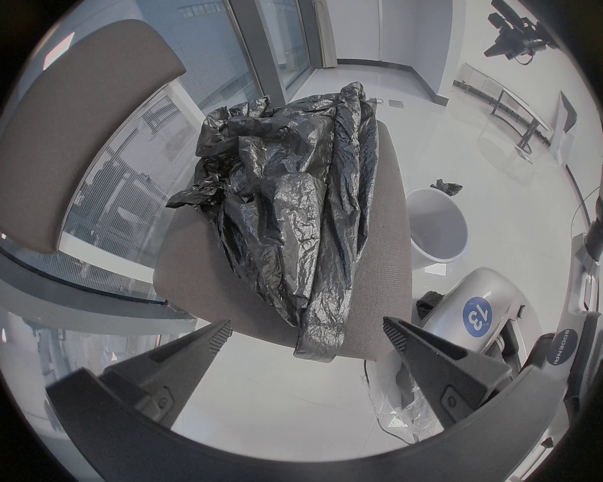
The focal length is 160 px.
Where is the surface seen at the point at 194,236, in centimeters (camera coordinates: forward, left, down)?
(20.7, 15.2, -0.8)

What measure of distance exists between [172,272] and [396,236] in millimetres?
294

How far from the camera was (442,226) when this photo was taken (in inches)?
17.06

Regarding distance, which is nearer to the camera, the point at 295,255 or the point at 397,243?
the point at 295,255

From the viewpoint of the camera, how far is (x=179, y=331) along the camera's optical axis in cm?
50.2

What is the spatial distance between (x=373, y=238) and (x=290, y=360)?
554mm

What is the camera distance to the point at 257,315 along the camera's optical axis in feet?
0.509

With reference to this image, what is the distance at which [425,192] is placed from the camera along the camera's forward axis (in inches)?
15.64

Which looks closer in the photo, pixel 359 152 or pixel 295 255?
pixel 295 255

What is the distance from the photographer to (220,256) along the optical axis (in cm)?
18.6

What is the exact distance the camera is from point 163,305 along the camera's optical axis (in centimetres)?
55.7

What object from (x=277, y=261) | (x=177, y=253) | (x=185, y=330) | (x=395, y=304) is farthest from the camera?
(x=185, y=330)

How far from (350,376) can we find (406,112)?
5.434ft

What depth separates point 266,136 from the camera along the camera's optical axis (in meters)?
0.159

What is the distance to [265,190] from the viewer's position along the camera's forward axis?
0.128 meters

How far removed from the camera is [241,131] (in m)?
0.162

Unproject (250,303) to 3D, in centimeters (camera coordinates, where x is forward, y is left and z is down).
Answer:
(16.0, 5.3, 6.5)

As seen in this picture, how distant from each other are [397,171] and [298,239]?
18.6 centimetres

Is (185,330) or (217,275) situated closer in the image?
(217,275)

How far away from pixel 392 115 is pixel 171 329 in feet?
5.747

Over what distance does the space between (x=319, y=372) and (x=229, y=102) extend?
1.367 metres

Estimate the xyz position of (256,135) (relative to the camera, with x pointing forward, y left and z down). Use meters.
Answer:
(0.161, 0.051, -0.121)

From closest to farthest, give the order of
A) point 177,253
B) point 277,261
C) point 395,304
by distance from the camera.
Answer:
point 277,261, point 395,304, point 177,253
